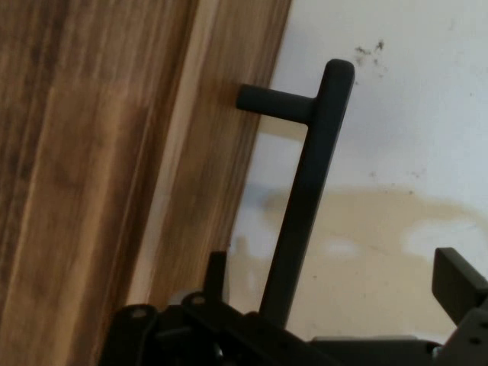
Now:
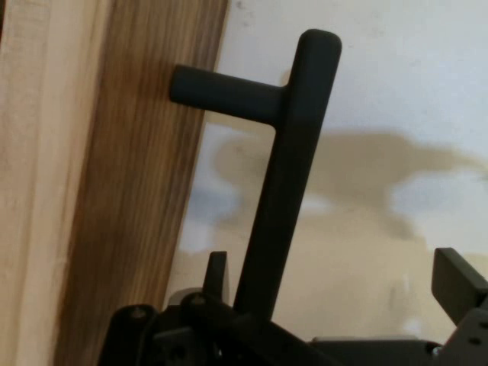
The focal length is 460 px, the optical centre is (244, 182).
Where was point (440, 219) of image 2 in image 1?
out of view
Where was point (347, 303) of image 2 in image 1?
hidden
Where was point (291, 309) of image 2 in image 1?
[413, 308]
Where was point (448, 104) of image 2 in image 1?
out of view
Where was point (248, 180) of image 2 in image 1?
[377, 197]
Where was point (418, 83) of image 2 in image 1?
out of view
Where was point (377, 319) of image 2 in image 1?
out of view
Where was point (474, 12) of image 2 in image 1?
out of view
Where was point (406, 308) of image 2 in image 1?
out of view
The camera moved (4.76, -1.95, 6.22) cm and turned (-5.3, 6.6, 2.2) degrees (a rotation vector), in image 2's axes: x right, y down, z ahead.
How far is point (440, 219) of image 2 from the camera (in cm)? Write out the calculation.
Match in image 1: out of view, so can't triangulate
Estimated depth ~ 22.0 cm
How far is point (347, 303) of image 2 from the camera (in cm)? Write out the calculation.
Match in image 1: hidden, so can't triangulate
Estimated depth ~ 23.4 cm
